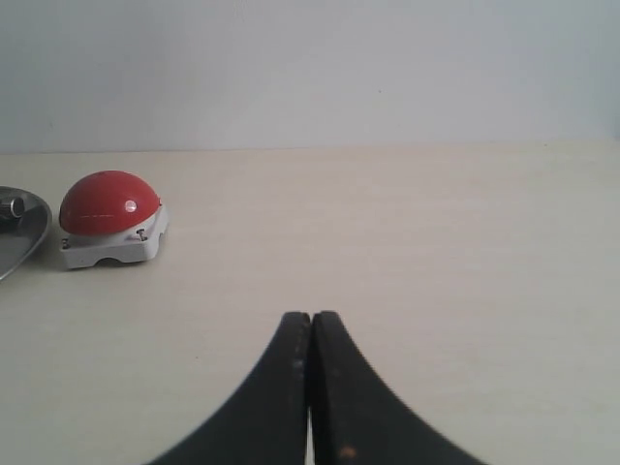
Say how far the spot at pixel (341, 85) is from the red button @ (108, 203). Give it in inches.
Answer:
14.3 in
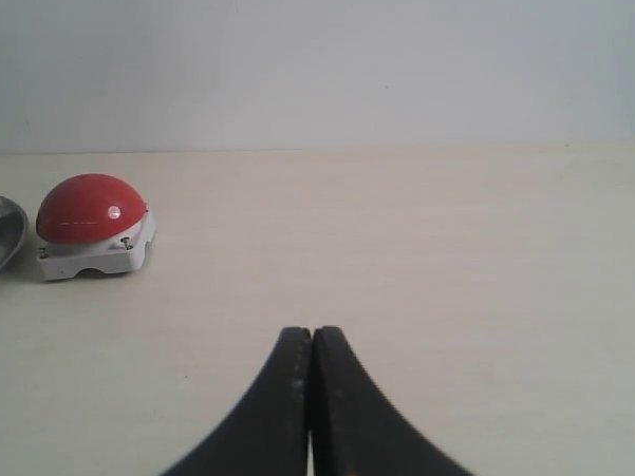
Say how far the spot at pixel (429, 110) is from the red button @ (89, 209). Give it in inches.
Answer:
17.7 in
